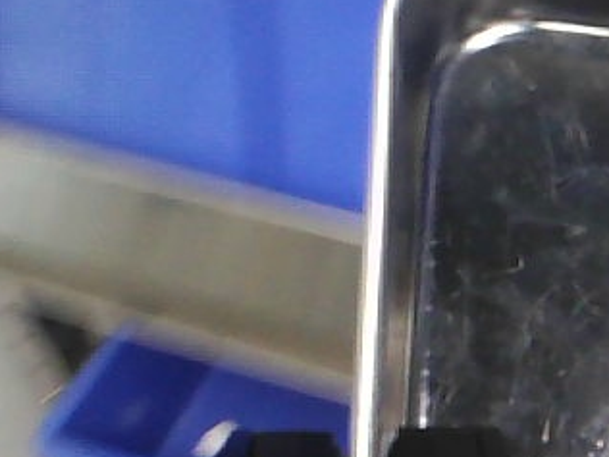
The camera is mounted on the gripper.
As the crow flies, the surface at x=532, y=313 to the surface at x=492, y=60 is 2 in.
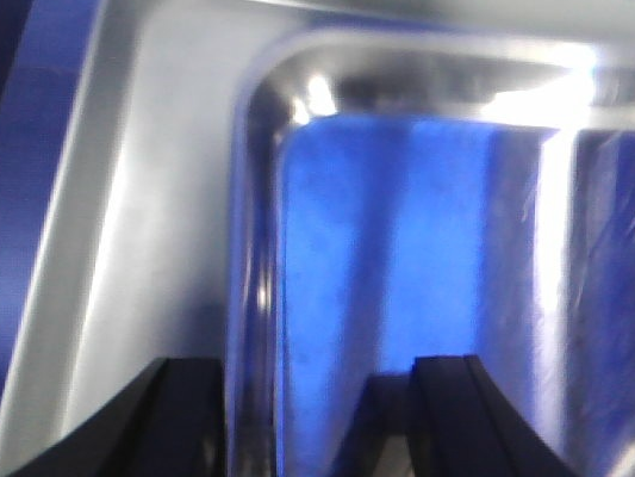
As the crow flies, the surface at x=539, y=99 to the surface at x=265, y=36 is 3 in.
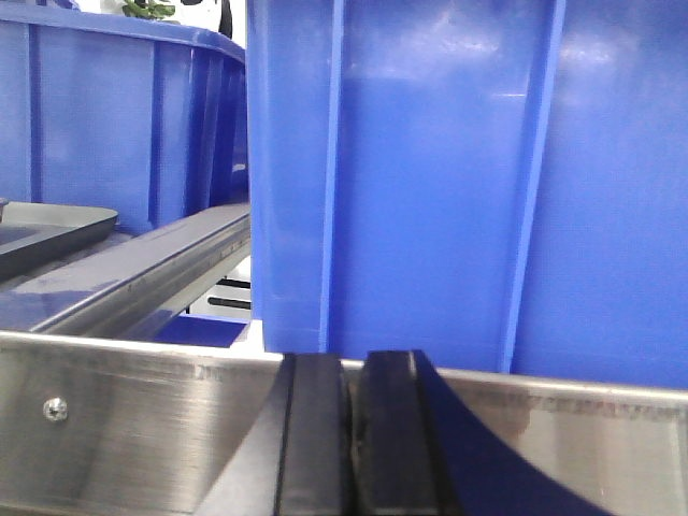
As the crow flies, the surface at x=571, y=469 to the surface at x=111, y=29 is 17 in.
